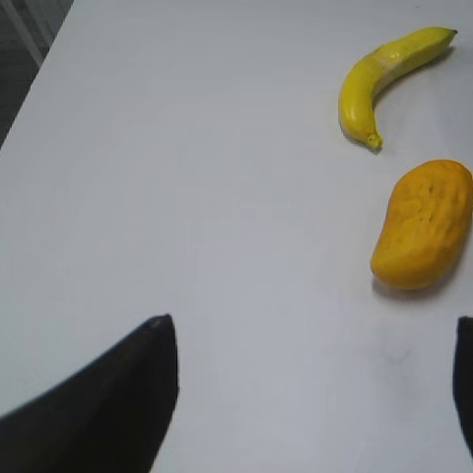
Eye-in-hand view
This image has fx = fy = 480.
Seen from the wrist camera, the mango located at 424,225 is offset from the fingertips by 7.5 centimetres right.
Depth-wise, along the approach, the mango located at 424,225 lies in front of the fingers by 19.9 centimetres.
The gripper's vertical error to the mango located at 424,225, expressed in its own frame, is 4.1 centimetres down.
